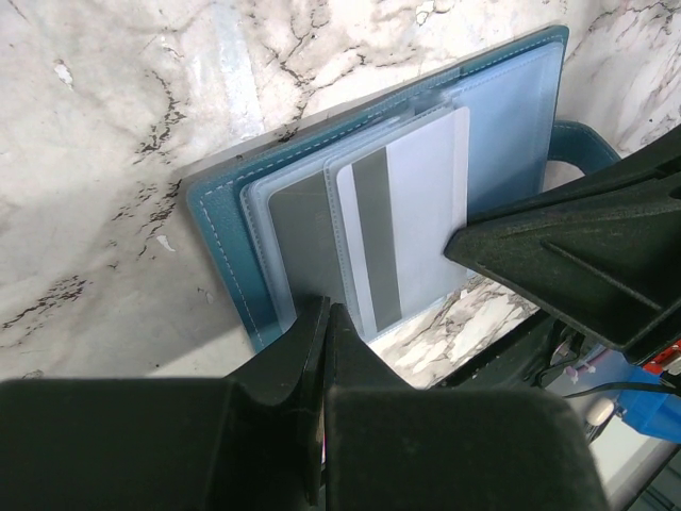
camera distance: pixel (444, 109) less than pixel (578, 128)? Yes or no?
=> yes
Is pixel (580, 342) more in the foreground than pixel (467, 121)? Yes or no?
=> no
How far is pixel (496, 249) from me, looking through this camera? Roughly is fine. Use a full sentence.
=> In this image, the depth of pixel (496, 249) is roughly 7 inches.
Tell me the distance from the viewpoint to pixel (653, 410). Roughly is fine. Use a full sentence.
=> The camera's distance to pixel (653, 410) comes out to 27 inches.
